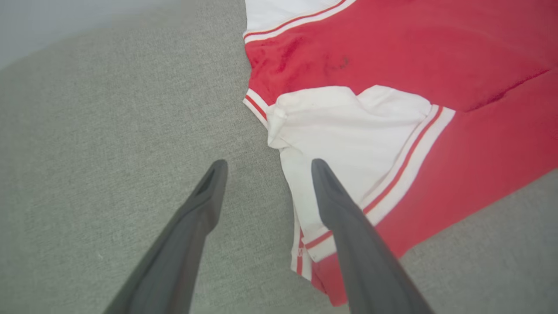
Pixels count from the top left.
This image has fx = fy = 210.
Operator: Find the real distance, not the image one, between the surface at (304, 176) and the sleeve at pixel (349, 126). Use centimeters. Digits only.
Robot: 5.8
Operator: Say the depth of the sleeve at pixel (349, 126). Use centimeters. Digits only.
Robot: 18.1
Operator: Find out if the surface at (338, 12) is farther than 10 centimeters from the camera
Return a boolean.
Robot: true
